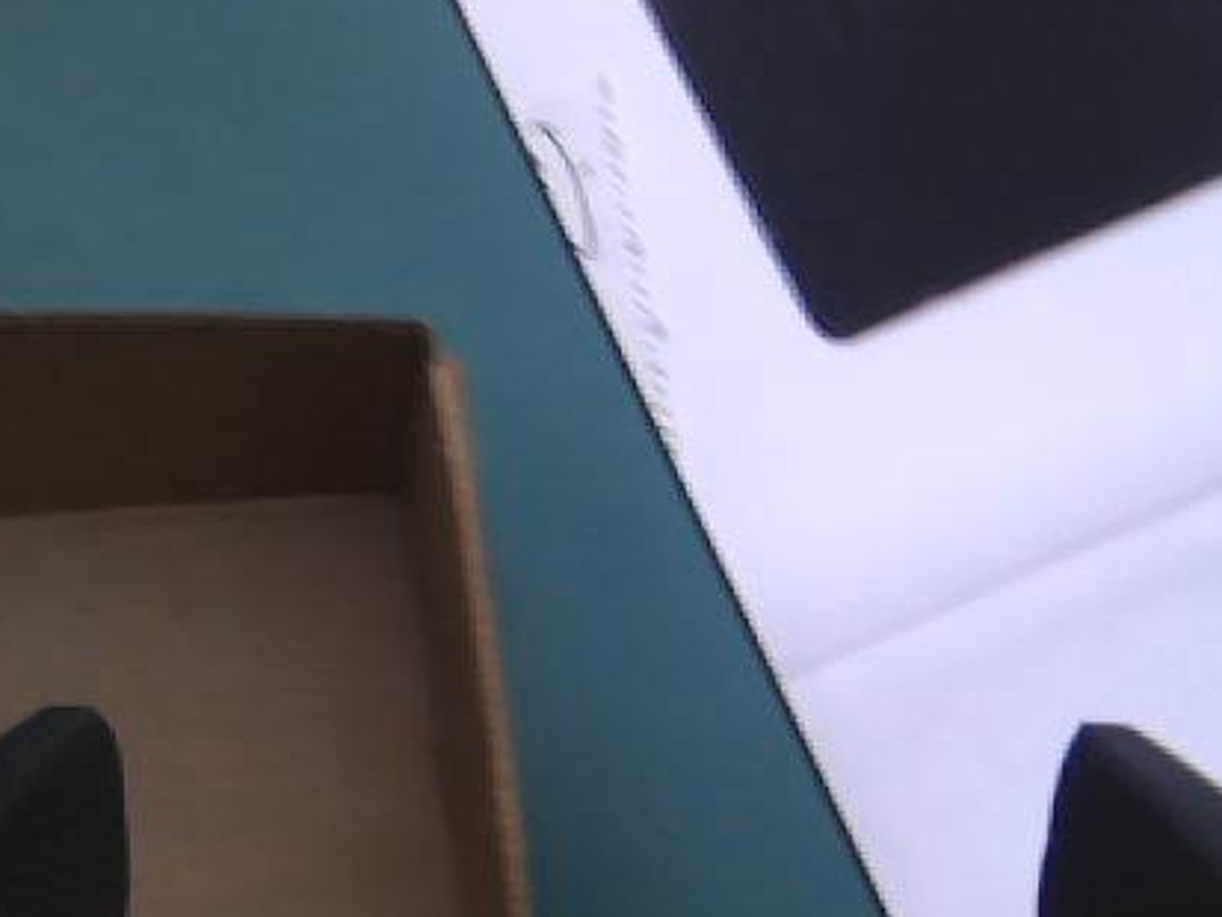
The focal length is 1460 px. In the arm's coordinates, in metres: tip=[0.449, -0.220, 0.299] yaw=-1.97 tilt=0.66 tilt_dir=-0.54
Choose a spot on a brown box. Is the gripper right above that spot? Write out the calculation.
Brown box: pixel (72, 566)
Where the gripper would land: (466, 848)
Gap right in the picture ~ -0.093 m
Gap up in the picture ~ 0.062 m
Picture right, in the arm's axes = (cos(yaw), sin(yaw)) = (cos(-1.97), sin(-1.97)) = (-0.389, -0.921)
Picture up, in the arm's axes = (-sin(yaw), cos(yaw)) = (0.921, -0.389)
Move = gap right * picture right + gap up * picture up = -0.093 * (-0.389, -0.921) + 0.062 * (0.921, -0.389) = (0.093, 0.062) m
Goal = tip + move = (0.449, -0.220) + (0.093, 0.062) = (0.542, -0.158) m
Length of the move = sqrt(0.093**2 + 0.062**2) = 0.112 m
Lined up (within 0.02 m)? 0.112 >= 0.02, so no
